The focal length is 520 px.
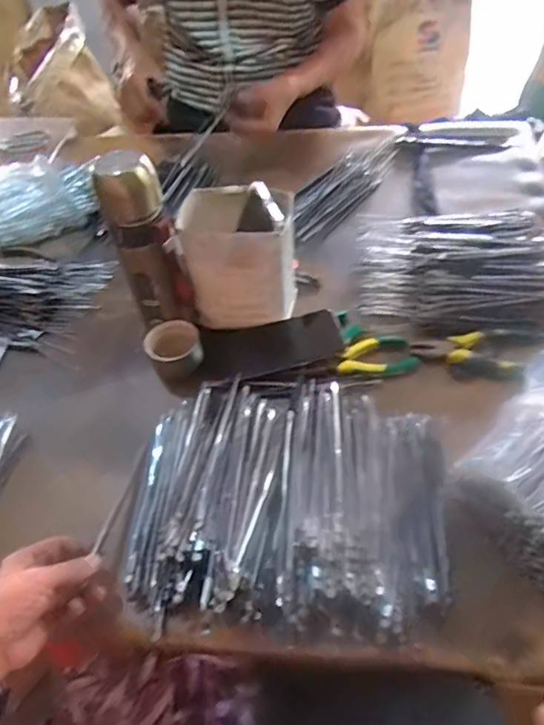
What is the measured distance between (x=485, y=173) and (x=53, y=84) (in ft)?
3.55

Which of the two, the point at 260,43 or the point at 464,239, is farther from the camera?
the point at 260,43

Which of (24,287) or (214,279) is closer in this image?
(214,279)

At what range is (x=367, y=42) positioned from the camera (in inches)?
77.11

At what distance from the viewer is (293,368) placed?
0.62m

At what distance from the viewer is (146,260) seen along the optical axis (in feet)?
1.87

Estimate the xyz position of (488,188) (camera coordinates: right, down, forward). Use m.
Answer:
(0.355, -0.285, 0.855)

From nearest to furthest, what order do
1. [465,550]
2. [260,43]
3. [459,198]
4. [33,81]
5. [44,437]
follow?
[465,550], [44,437], [459,198], [260,43], [33,81]

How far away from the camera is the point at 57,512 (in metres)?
0.60

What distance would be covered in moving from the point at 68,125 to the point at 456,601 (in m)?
1.05

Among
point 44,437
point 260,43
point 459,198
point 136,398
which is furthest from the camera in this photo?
point 260,43

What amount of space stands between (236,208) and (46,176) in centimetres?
41.2

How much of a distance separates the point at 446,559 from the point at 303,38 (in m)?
0.98

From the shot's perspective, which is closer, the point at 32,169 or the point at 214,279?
the point at 214,279

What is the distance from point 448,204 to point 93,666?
0.97 metres

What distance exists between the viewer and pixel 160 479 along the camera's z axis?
0.53 m

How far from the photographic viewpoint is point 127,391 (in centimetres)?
66.4

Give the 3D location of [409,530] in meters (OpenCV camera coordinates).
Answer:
(0.126, 0.154, 0.478)

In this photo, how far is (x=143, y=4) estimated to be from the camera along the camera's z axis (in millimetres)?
1066

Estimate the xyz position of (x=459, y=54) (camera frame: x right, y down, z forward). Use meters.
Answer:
(0.746, -1.223, 2.069)

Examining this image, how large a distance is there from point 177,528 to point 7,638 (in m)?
0.15

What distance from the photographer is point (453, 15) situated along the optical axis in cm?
198.0

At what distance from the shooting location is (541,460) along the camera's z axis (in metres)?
0.45
